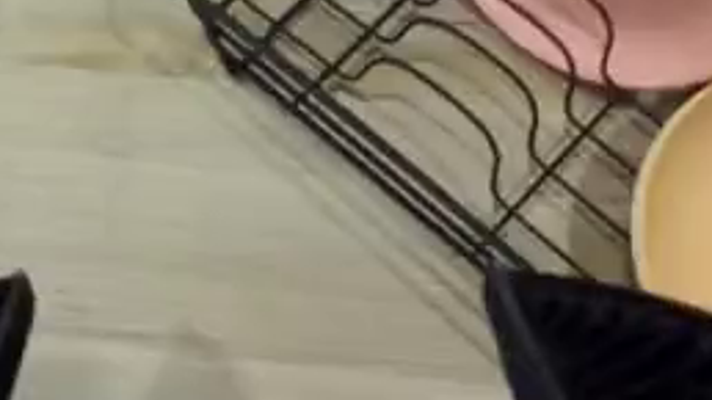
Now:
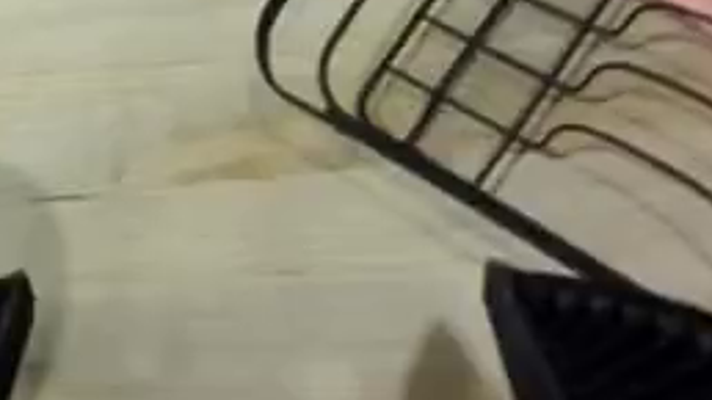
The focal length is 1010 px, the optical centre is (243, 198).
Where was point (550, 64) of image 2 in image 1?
[373, 19]
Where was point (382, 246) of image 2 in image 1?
[204, 145]
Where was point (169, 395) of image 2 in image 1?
out of view
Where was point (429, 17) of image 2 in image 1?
out of view
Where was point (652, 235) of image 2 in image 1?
[427, 170]
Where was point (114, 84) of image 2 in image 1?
out of view
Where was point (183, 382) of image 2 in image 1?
out of view
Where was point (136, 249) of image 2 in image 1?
out of view
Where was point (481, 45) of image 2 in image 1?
out of view
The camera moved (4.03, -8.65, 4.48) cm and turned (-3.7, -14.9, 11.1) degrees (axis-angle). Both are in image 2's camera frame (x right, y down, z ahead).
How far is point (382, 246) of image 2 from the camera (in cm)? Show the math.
In image 1: (204, 145)
Lens distortion: small
Corrected for the turn = (204, 145) rotated by (3.7, 14.9, -11.1) degrees = (453, 60)
Disparity in y = 60 - 246 = -186 px
Pixels from centre = 60 - 198 = -138 px
Depth = (focal length · move down - pixels from centre · move ahead) / disparity = (1010 · (-8.65) - (-138) · 4.48) / (-186) = (-8736.5 - (-618.24)) / (-186) = -8118.26 / (-186) = 43.6 cm
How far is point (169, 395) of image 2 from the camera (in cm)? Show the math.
In image 1: out of view, so can't triangulate
Depth ≈ 45.5 cm
